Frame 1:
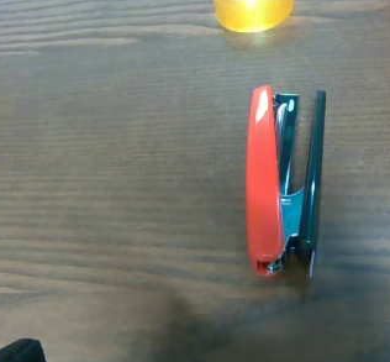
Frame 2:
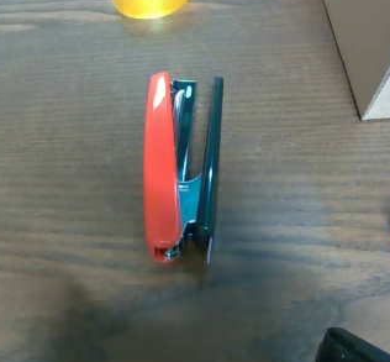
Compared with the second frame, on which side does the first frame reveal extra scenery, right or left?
Left.

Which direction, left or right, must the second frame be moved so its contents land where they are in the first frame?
Right.

